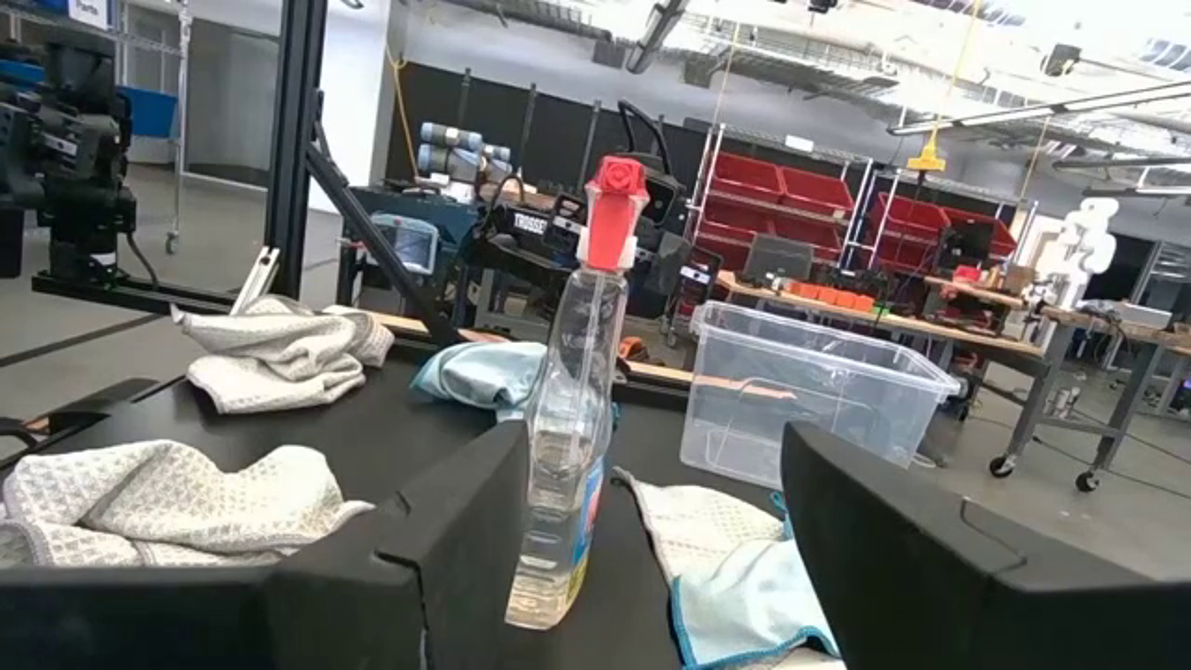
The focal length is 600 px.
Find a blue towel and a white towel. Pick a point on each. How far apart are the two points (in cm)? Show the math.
Blue towel: at (481, 373), depth ≈ 63.4 cm
White towel: at (291, 352), depth ≈ 60.4 cm
Gap across the image ≈ 18.8 cm
Depth gap = 63.4 - 60.4 = 3.0 cm
Distance = sqrt(gap across the image^2 + depth gap^2) = sqrt(18.8^2 + 3.0^2) = 19.0 cm
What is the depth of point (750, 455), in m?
0.598
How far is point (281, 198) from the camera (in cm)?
69.0
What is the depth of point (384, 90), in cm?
462.0
